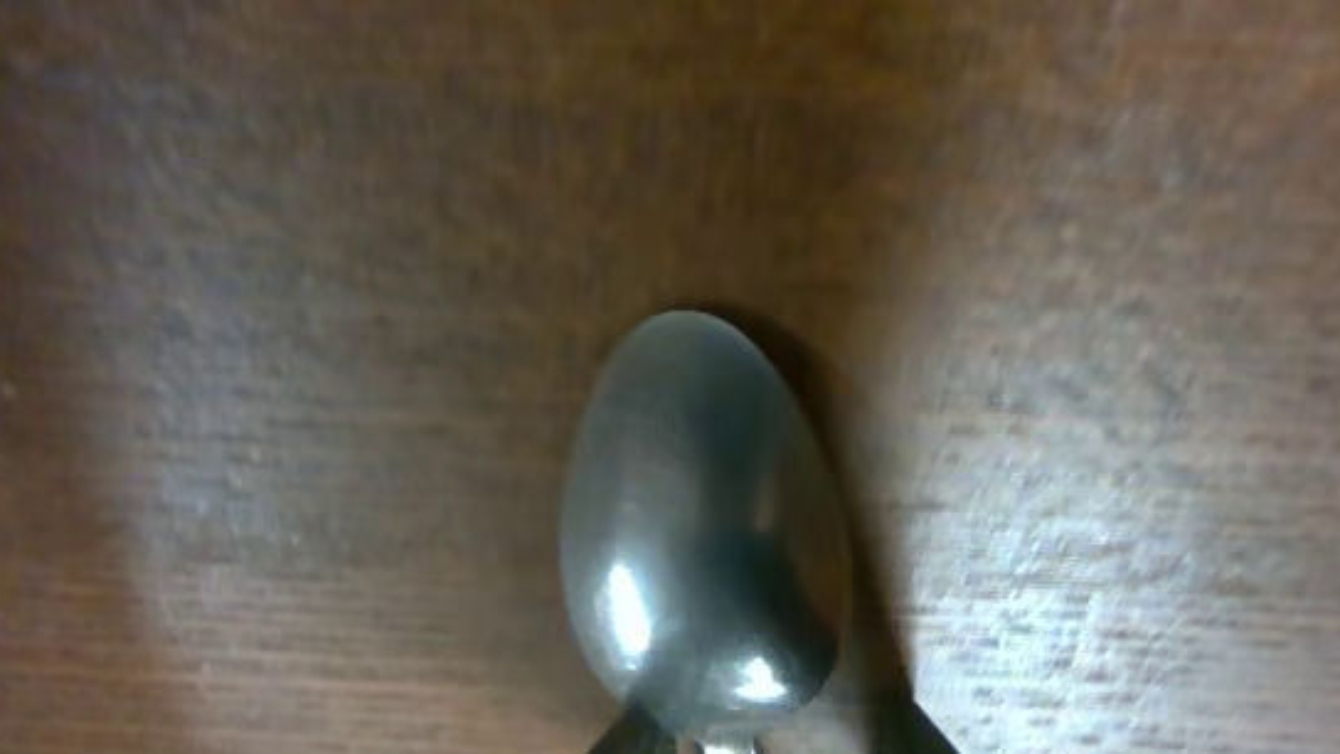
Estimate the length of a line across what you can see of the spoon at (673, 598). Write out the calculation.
Actual span ≈ 2.7 cm
Edges: (567, 598), (846, 598)
Span in the image = 846 - 567 = 279 px
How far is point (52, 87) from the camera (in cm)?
6.3
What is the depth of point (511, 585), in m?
0.086
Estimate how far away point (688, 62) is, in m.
0.062
